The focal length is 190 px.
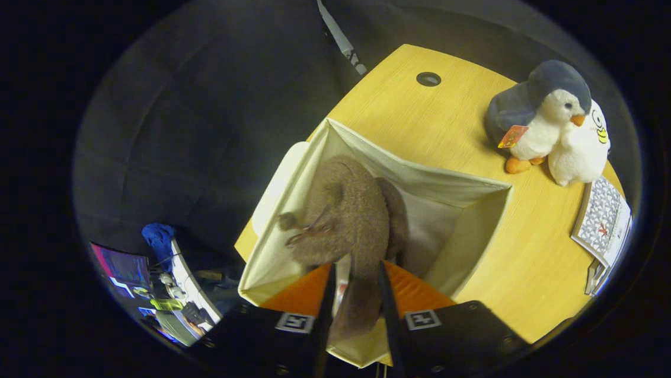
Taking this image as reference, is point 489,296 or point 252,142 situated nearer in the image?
point 489,296

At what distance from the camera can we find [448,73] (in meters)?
0.32

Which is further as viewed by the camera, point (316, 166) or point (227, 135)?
point (227, 135)

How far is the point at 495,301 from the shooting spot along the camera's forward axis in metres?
0.20

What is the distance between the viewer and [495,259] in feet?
0.73

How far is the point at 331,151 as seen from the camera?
0.23 m

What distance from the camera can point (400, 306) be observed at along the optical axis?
7.6 cm

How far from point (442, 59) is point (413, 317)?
1.892 feet

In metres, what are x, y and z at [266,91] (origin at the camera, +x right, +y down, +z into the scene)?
(-0.248, -0.381, 0.562)

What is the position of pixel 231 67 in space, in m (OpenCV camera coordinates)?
(-0.330, -0.414, 0.410)

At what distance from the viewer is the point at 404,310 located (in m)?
0.07

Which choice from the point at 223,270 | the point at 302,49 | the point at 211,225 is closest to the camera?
the point at 302,49

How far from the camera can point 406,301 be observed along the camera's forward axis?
0.08m

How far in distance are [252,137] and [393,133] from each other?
54.4cm

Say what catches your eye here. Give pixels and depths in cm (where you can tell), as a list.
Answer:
- little bow (306, 231)
- penguin toy (534, 110)
- yellow wooden table (421, 121): 33.1 cm
- white plush toy (581, 151)
- box (481, 217): 15.8 cm
- fuzzy brown shoe (350, 217)

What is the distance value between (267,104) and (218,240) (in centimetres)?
83.1

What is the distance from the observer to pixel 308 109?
2.428 ft

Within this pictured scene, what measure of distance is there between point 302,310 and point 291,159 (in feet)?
1.25
